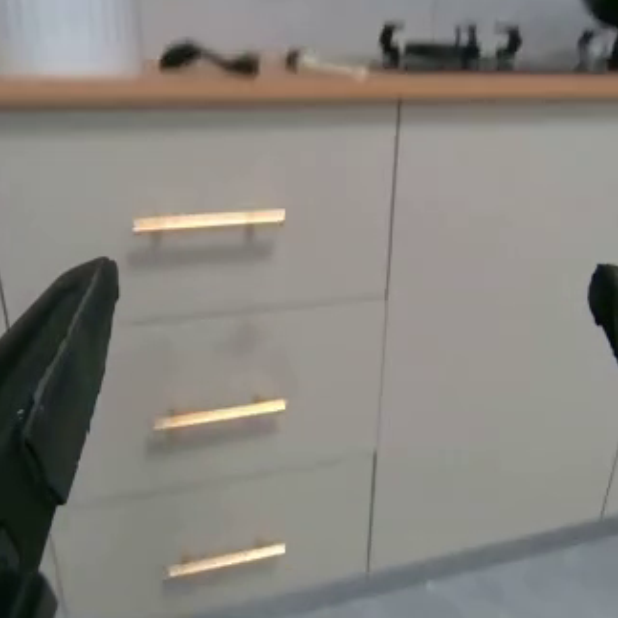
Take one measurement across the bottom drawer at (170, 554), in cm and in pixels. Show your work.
True span ≈ 36.4 cm
Endpoints: (62, 573), (368, 520)
Apparent span = √((368 - 62)² + (573 - 520)²) = 311 px
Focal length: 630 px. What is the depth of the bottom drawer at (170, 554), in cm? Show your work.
Depth = focal length · true span / apparent span = 630 · 36.4 / 311 = 73.7 cm
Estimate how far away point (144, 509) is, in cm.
68.7
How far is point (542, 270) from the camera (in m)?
0.706
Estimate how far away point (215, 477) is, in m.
0.694
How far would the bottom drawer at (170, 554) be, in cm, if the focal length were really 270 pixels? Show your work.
Depth = focal length · true span / apparent span = 270 · 36.4 / 311 = 31.6 cm
